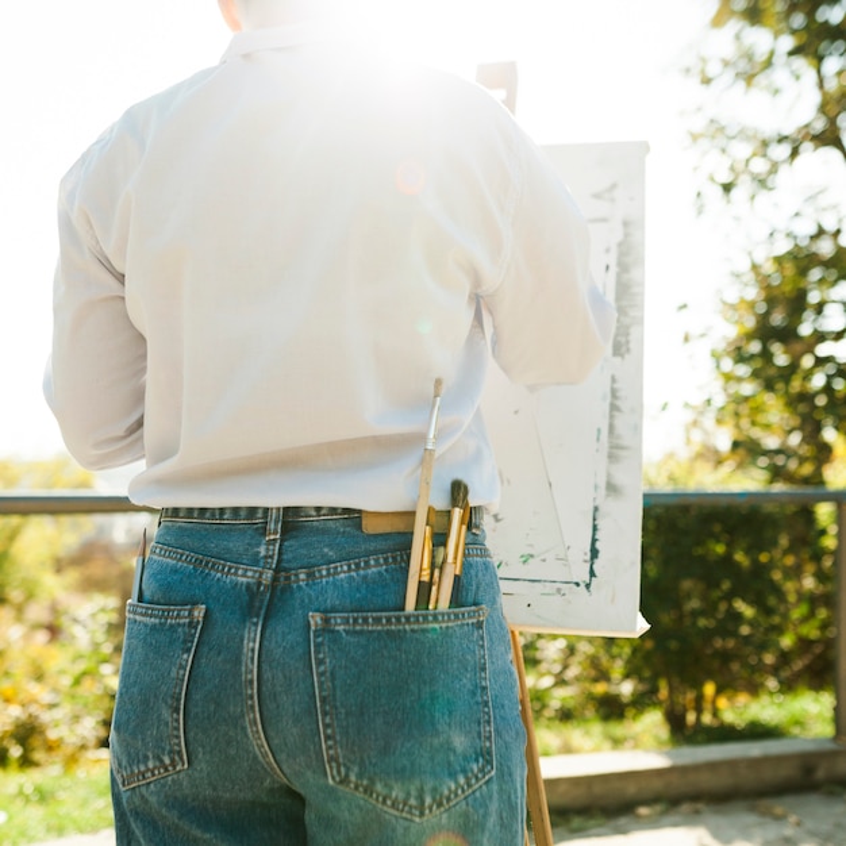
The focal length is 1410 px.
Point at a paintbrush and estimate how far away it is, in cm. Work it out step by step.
Position in the image: (422, 506)
Edge pixels: (408, 608), (438, 379)
Size in the image = √((438 − 408)² + (608 − 379)²) = 231 px
Physical size ≈ 22.5 cm
Depth = focal length × physical size ÷ size in the image = 1410 × 22.5 ÷ 231 = 137.3 cm
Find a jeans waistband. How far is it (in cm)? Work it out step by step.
Position in the image: (288, 514)
Edge pixels: (161, 514), (483, 516)
Size in the image = √((483 − 161)² + (516 − 514)²) = 322 px
Physical size ≈ 31.9 cm
Depth = focal length × physical size ÷ size in the image = 1410 × 31.9 ÷ 322 = 139.7 cm
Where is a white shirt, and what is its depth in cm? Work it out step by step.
Position in the image: (308, 280)
Edge pixels: (53, 341), (580, 219)
Size in the image = √((580 − 53)² + (341 − 219)²) = 541 px
Physical size ≈ 54.3 cm
Depth = focal length × physical size ÷ size in the image = 1410 × 54.3 ÷ 541 = 141.5 cm
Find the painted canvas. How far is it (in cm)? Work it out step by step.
Position in the image: (581, 434)
Edge pixels: (557, 629), (614, 146)
Size in the image = √((614 − 557)² + (629 − 146)²) = 486 px
Physical size ≈ 68.2 cm
Depth = focal length × physical size ÷ size in the image = 1410 × 68.2 ÷ 486 = 197.9 cm
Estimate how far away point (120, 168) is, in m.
1.482
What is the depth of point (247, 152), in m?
1.409
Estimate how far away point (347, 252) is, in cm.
136.6
